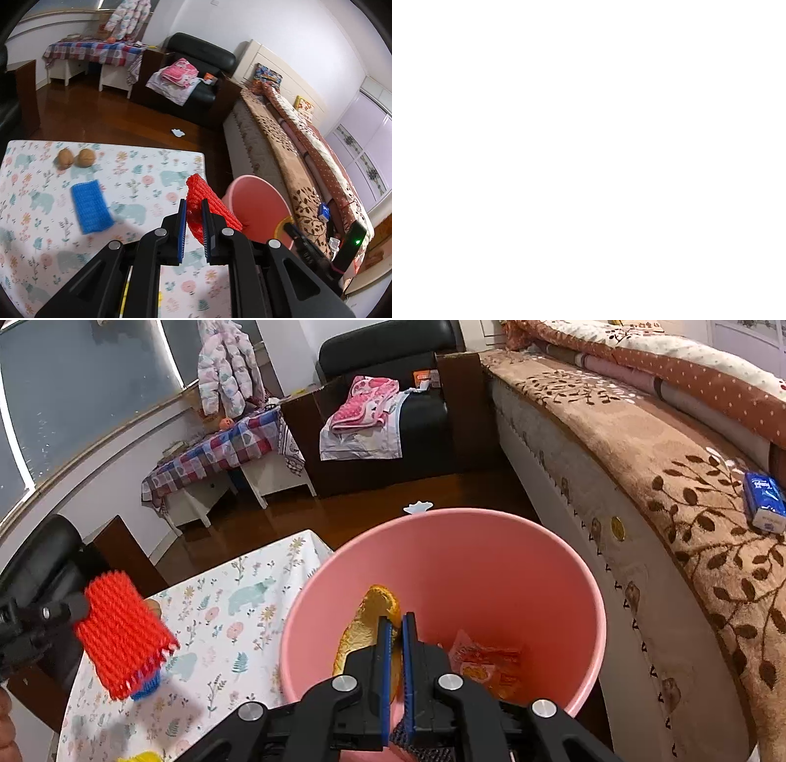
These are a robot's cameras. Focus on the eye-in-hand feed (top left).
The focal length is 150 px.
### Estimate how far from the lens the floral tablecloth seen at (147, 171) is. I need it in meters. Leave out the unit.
0.300

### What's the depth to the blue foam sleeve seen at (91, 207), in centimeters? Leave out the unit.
19.8

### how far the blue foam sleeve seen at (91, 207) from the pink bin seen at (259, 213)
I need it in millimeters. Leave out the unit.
439

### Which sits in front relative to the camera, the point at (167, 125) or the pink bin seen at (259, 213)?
pink bin seen at (259, 213)

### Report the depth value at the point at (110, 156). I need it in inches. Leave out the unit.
10.9

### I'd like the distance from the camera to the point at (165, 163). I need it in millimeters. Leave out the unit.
329

